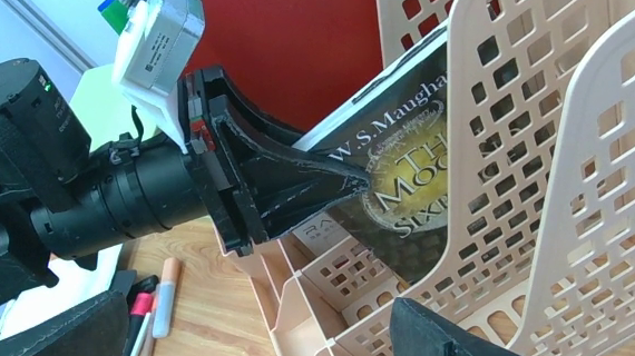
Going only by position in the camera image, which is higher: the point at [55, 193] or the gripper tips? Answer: the point at [55, 193]
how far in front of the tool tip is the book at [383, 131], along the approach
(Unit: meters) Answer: 0.166
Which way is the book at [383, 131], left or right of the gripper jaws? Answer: right
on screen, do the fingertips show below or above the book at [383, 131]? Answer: below
